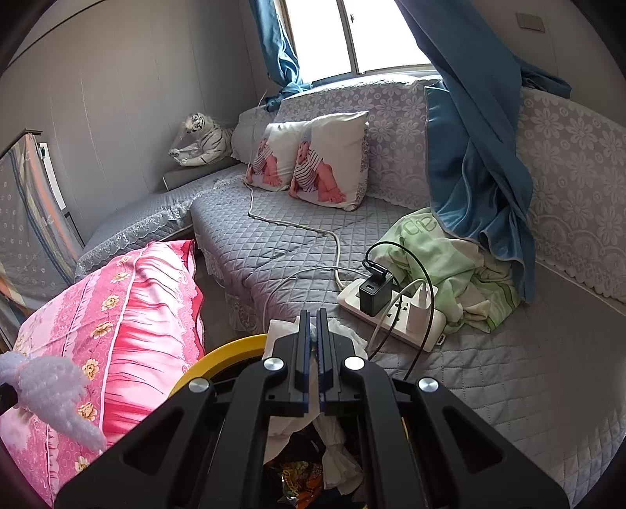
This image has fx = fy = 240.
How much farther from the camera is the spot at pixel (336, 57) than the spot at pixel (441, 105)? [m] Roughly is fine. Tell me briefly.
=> 0.78 meters more distance.
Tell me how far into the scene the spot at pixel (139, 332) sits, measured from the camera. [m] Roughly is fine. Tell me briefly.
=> 0.31 meters or so.
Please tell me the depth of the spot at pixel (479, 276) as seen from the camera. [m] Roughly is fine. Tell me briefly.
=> Close to 0.39 meters.
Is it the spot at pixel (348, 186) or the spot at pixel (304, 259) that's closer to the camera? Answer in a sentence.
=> Pretty sure it's the spot at pixel (304, 259).
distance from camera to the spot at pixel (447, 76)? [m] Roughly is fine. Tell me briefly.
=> 0.45 meters.
